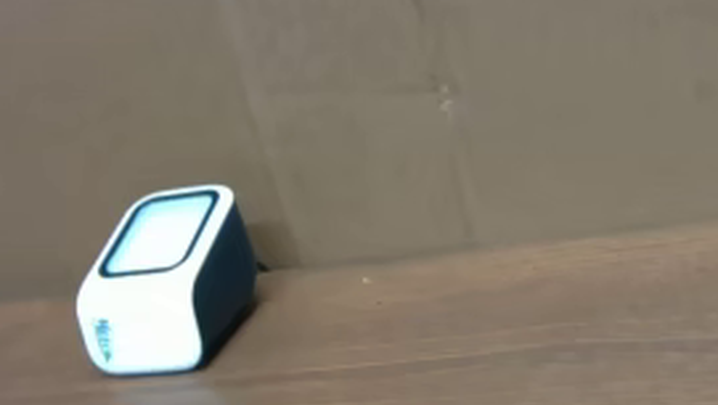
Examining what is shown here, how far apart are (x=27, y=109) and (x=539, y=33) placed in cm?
42.0

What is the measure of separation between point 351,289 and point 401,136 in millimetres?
119

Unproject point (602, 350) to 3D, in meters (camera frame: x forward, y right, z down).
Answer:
(0.468, 0.139, 0.084)

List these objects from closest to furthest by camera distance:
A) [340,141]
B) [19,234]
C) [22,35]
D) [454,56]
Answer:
[454,56] < [340,141] < [22,35] < [19,234]

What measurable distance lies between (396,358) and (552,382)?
0.108m

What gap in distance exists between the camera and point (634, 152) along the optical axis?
58.7 centimetres

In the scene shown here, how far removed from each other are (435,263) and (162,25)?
0.873 ft

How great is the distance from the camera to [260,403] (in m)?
0.521

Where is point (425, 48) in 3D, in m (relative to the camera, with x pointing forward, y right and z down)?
(0.611, 0.049, -0.106)

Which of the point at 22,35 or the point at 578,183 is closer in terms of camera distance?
the point at 578,183

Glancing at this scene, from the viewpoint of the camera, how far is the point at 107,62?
70.2cm

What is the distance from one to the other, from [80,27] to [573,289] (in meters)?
0.420

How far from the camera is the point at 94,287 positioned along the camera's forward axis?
599 millimetres

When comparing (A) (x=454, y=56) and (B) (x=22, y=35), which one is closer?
(A) (x=454, y=56)

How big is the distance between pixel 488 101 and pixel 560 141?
5.8cm

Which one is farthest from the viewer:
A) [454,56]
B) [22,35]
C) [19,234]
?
[19,234]

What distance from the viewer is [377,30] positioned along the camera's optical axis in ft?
2.027

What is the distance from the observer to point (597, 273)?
558mm

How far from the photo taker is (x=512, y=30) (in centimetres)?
58.6

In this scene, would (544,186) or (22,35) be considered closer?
(544,186)

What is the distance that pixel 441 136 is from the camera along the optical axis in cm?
63.1

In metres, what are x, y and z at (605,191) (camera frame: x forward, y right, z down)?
(0.605, 0.179, -0.008)

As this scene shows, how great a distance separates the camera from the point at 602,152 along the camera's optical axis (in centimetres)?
59.6
